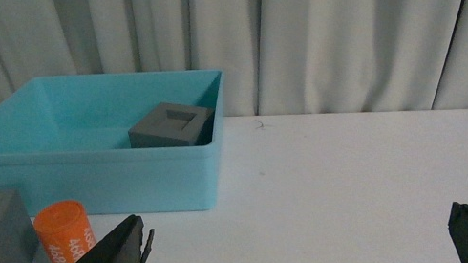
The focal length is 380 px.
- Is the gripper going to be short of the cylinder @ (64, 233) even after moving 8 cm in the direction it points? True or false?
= true
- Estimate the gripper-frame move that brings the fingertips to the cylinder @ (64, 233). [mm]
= left: 183, down: 189 and forward: 182
